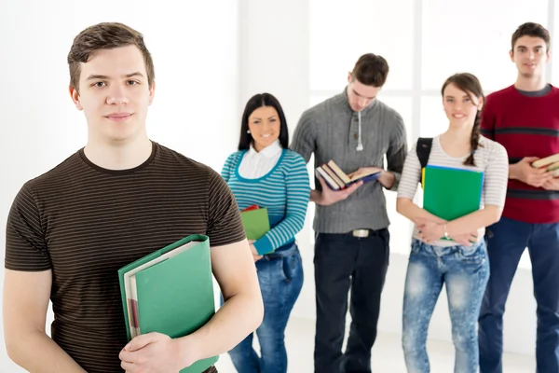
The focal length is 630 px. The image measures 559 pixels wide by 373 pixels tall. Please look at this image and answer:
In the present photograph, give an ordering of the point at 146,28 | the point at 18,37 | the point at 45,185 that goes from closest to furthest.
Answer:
1. the point at 45,185
2. the point at 18,37
3. the point at 146,28

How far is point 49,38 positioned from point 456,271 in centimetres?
200

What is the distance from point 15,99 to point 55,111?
9.3 inches

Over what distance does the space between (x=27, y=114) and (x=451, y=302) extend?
1.95m

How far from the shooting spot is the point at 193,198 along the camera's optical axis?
1314 mm

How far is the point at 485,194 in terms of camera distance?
105 inches

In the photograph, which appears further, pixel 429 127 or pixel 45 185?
pixel 429 127

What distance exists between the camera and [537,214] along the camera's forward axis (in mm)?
2908

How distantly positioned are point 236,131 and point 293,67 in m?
0.60

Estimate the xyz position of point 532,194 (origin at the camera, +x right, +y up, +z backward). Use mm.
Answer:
(1168, -37, -2916)

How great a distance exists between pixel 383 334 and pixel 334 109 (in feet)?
5.94

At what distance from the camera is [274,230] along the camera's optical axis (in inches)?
104

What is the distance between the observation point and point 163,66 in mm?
3570

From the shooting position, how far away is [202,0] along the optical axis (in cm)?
391

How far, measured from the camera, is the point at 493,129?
3023 millimetres

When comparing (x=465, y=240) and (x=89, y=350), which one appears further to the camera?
(x=465, y=240)

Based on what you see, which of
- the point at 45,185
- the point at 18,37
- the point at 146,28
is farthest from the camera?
the point at 146,28

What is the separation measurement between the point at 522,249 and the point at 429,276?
0.59m

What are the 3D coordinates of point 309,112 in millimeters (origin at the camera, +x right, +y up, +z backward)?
(144, 353, -3012)

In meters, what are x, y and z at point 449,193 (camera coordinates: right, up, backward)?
(0.71, -0.03, -2.64)

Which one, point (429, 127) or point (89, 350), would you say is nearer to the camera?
point (89, 350)

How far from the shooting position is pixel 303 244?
4352mm

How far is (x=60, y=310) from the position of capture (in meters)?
1.30
